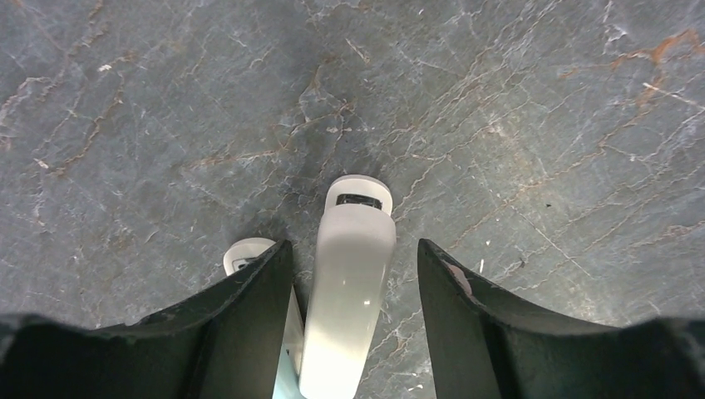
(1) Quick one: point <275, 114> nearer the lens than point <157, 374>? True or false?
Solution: False.
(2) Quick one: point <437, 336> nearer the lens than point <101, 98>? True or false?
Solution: True.
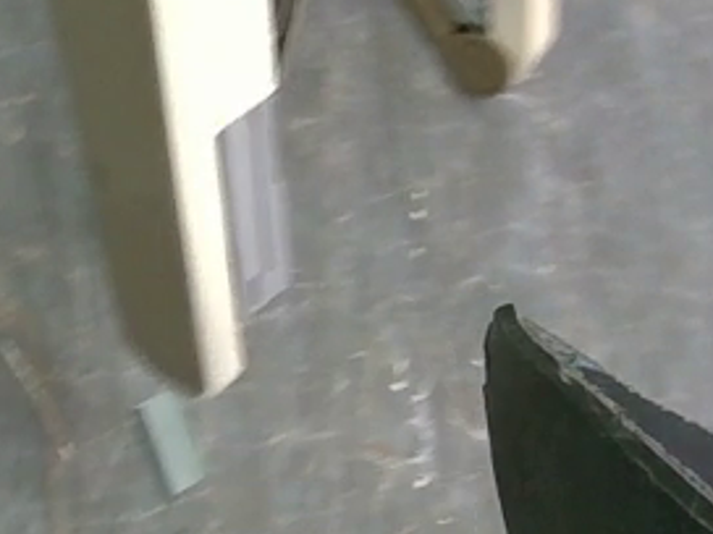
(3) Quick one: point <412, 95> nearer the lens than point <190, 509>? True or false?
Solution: False.
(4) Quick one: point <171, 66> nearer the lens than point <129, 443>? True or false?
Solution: True.
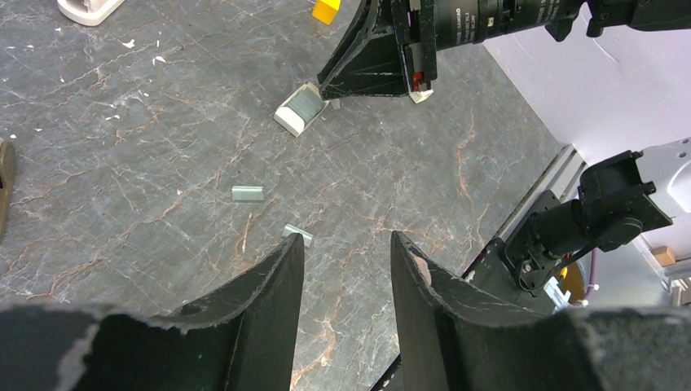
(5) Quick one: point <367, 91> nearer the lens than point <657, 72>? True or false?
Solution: True.
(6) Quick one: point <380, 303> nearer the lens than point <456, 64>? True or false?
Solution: True.
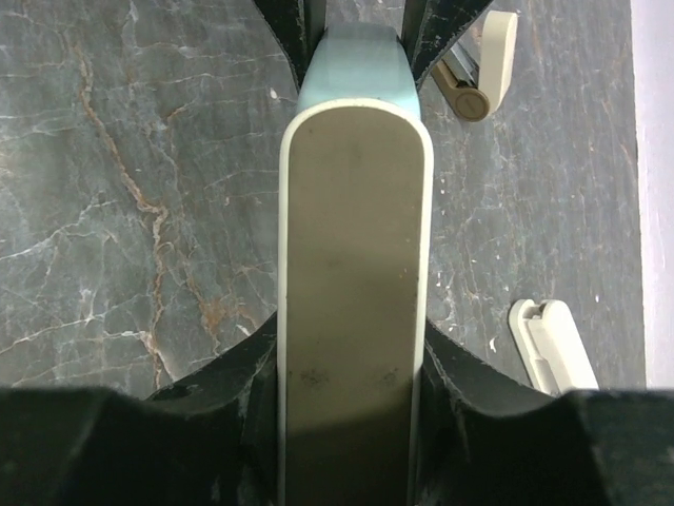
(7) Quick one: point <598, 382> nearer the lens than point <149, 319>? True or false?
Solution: False.
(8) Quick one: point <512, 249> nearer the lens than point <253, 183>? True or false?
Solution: False.
